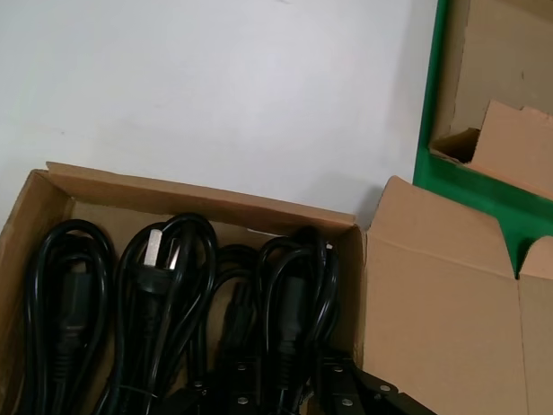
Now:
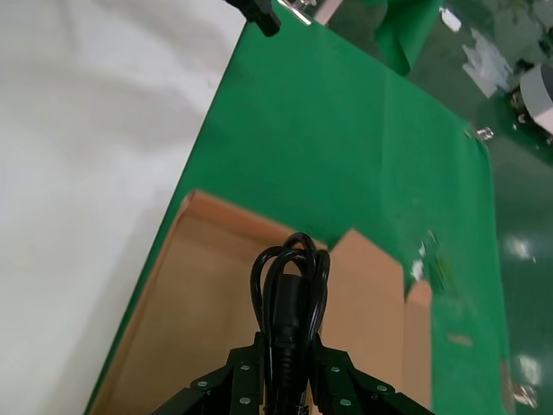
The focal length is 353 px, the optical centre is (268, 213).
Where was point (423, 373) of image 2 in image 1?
out of view
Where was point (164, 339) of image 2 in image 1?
[469, 80]
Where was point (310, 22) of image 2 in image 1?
out of view
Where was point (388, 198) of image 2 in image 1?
out of view
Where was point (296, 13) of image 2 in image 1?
out of view
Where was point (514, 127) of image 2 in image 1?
out of view
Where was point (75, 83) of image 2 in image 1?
out of view
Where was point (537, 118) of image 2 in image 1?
out of view
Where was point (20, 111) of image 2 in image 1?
out of view
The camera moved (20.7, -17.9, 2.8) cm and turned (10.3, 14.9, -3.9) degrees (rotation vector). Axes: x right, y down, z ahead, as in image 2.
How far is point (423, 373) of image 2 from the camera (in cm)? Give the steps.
In image 1: out of view, so can't triangulate
Depth ~ 48.3 cm
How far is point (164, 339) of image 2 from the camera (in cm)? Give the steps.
In image 1: (469, 80)
Lens distortion: small
Without the rotation = (469, 80) rotated by (-10.3, -14.9, 3.9) degrees = (360, 167)
Shift in x = 360 - 164 = 196 px
Pixels from centre = 360 - 268 = 92 px
Depth = (focal length * move right - pixels from centre * move ahead) / shift = (353 * 20.7 - 92 * 2.8) / 196 = (7307.1 - 257.6) / 196 = 7049.5 / 196 = 36.0 cm
